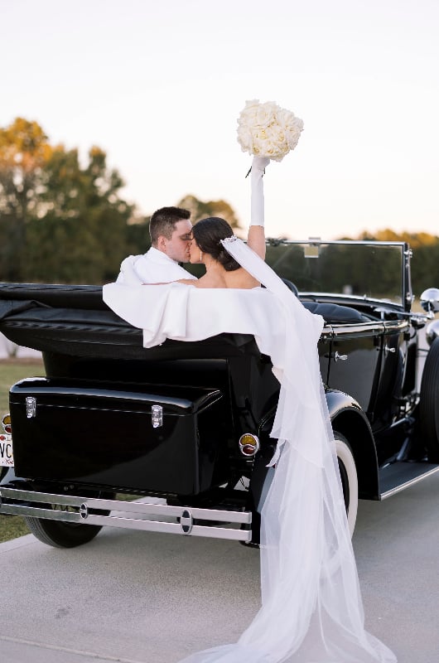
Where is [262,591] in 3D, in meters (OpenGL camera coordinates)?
(0.17, -1.06, -3.50)

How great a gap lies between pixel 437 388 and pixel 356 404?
1394 millimetres

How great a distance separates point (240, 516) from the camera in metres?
3.62

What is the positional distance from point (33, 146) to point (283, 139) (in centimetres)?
4958

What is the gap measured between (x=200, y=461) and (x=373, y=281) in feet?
10.4

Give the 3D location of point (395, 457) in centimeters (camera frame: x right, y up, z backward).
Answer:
(114, -82, -558)

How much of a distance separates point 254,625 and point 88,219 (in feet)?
158

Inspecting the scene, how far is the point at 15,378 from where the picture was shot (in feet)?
38.8

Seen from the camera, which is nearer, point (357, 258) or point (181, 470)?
point (181, 470)

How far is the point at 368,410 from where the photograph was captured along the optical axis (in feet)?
17.3

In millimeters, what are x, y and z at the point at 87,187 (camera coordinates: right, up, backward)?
(-7944, 8642, -51656)

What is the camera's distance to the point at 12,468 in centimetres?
418

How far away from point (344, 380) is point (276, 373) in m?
1.24

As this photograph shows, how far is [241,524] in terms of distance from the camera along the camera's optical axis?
12.1 ft

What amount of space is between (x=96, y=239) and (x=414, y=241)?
4411 cm

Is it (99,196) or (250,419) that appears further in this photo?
(99,196)

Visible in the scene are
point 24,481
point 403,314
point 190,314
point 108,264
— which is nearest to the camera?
point 190,314

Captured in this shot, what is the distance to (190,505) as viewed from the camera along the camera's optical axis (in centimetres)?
376

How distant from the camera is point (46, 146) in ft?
169

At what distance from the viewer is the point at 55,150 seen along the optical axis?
51.8m

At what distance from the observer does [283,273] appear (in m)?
6.57

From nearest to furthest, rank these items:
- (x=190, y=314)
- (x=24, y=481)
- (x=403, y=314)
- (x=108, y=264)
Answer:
(x=190, y=314) < (x=24, y=481) < (x=403, y=314) < (x=108, y=264)

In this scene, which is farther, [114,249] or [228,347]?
[114,249]
